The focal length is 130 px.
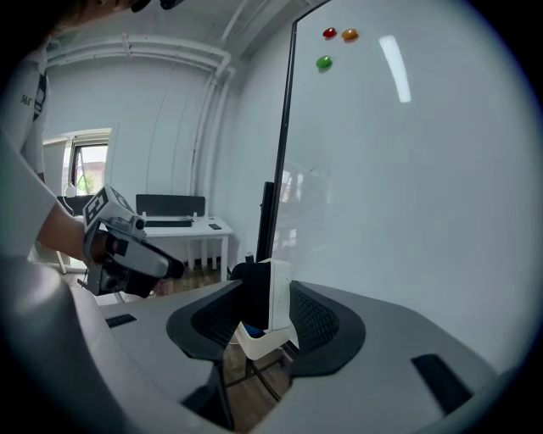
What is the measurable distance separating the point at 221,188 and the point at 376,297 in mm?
1724

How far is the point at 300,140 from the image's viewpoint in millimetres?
186

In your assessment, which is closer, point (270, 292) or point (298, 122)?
point (270, 292)

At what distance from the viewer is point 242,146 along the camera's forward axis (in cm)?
121.7

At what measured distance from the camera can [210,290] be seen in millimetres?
80

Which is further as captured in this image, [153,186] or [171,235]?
[153,186]

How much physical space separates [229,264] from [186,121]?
1851 mm

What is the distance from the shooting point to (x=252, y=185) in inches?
40.59

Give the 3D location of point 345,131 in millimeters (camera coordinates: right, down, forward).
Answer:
(93, -106, 126)

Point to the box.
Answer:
(259,340)

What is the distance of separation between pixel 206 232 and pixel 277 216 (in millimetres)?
978

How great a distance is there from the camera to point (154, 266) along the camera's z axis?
0.360ft

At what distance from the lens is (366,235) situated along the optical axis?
0.116 meters

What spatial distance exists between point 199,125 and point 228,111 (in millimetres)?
455

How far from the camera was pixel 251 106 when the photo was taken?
1086 millimetres

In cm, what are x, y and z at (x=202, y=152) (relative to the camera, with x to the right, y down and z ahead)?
(-83.0, -81.0, 135.9)

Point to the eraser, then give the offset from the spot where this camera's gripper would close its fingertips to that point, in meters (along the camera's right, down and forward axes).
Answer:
(260, 307), offset (-0.001, 0.023, -0.011)

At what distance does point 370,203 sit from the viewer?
112mm
